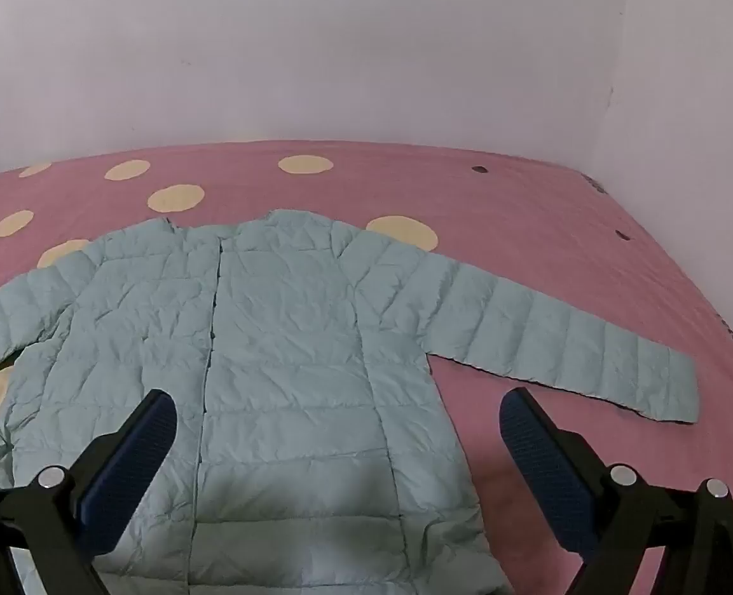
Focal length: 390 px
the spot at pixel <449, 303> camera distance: 46.6 centimeters
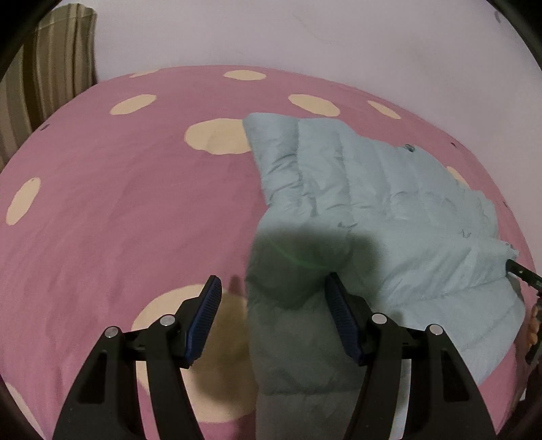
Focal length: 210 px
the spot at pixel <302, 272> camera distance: 11.9 centimeters
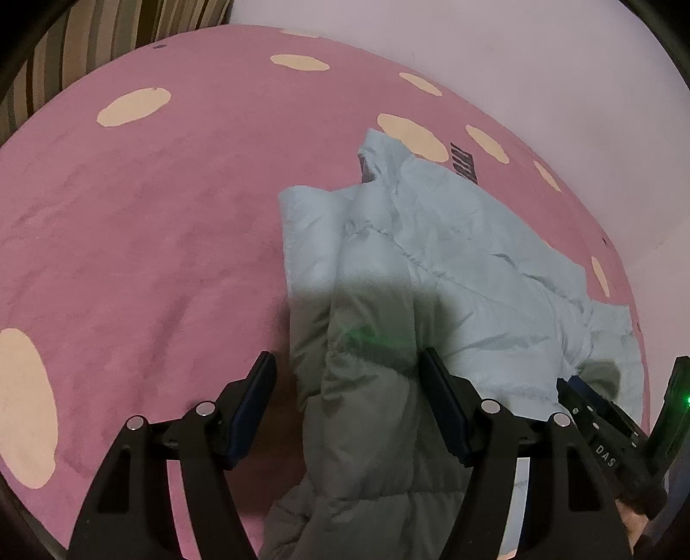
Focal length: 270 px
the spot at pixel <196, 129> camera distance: 17.7 centimeters
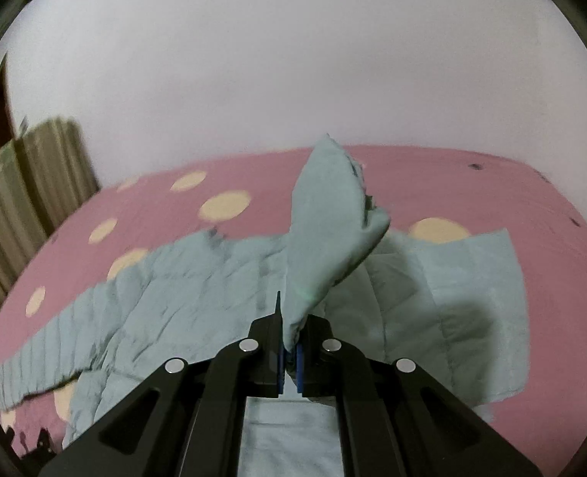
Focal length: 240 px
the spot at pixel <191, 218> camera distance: 46.1 centimeters
